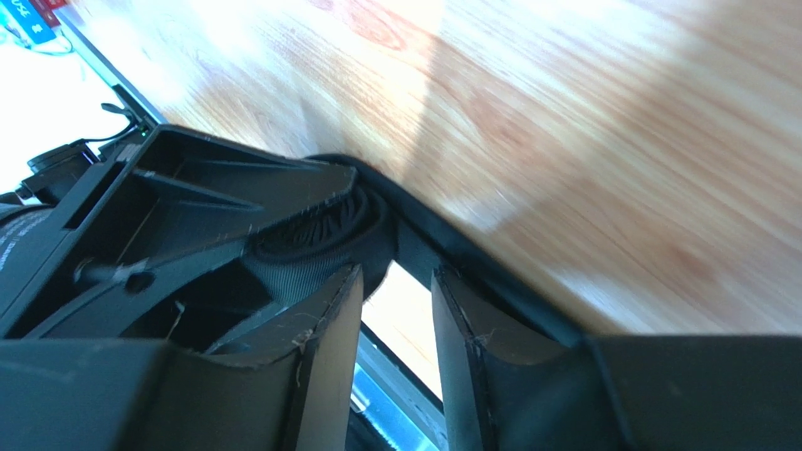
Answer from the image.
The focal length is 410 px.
How much lateral travel brings the tool tip in line with the coil at column 316, row 226? Answer in a sentence. Taken left-right from the claw, the coil at column 316, row 226 is located 28 mm to the left.
In gripper-forward terms, how far away is the coil at column 316, row 226 from the tips? Answer in a sentence. Counting only the direction the gripper points, the coil at column 316, row 226 is ahead of the jaw tips by 9 mm.
